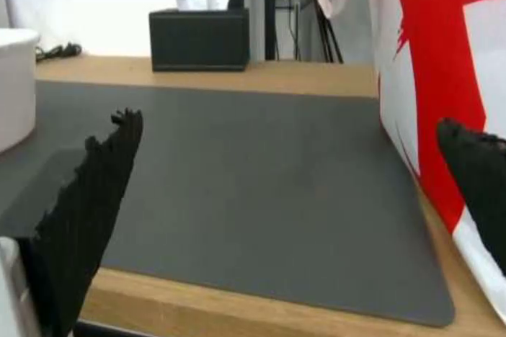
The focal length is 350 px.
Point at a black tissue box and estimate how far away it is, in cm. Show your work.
Location: (189, 41)
Endpoints: (151, 41), (249, 39)
Apparent size = sqrt((249 - 151)**2 + (41 - 39)**2) = 98 px
Actual size ~ 20.9 cm
Depth = focal length * actual size / apparent size = 350 * 20.9 / 98 = 74.6 cm
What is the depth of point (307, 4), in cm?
242.1
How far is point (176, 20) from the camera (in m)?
0.729
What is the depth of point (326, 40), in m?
2.542
